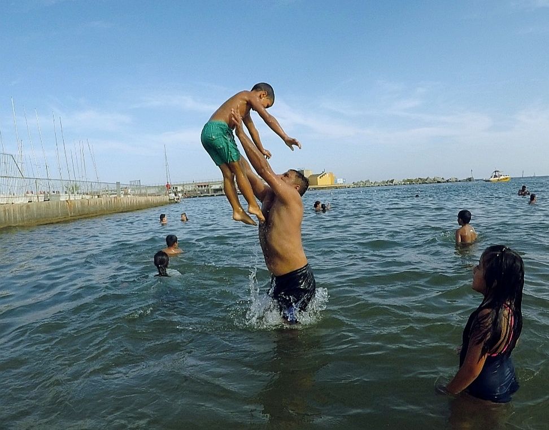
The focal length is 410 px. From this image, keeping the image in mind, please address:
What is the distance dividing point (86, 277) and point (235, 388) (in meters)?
6.35

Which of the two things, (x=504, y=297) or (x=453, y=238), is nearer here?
(x=504, y=297)

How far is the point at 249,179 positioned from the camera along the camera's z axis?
16.5 feet

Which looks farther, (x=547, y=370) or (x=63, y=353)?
(x=63, y=353)

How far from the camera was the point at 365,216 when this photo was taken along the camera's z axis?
20.3 m

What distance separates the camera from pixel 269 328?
5.18 m

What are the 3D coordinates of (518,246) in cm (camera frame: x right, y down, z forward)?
(579, 75, 984)

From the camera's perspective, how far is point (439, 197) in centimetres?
3919

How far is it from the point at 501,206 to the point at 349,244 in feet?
47.3

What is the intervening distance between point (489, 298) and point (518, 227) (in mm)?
11883

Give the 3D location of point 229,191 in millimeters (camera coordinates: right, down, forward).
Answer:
(-511, -270, 4656)

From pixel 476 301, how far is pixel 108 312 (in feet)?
17.7

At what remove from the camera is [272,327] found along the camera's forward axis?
5195 millimetres

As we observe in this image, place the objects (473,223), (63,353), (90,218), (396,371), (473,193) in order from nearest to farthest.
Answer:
(396,371)
(63,353)
(473,223)
(90,218)
(473,193)

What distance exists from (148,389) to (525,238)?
10.4m

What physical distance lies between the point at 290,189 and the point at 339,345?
182cm

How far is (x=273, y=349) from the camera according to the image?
457 cm

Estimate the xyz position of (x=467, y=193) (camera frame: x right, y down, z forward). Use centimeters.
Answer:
(2046, -225, 4394)

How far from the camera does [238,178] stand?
4484mm

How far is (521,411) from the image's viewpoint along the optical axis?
3.18 metres

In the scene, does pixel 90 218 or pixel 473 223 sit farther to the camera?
pixel 90 218

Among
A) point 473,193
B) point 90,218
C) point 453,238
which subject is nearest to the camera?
point 453,238

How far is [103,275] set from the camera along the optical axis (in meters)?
9.09
